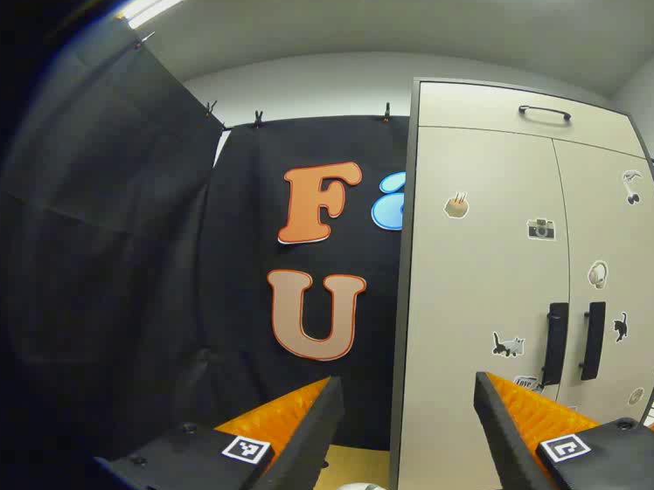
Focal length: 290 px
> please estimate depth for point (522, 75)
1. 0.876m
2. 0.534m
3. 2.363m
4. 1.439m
4. 1.439m
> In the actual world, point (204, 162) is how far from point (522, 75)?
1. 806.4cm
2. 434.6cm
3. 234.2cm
3. 234.2cm
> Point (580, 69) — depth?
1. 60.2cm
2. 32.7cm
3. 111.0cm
3. 111.0cm
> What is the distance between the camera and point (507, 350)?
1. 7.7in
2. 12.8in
2. 12.8in
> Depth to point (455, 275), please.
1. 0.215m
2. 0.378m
2. 0.378m
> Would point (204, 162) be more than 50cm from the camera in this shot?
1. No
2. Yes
2. Yes
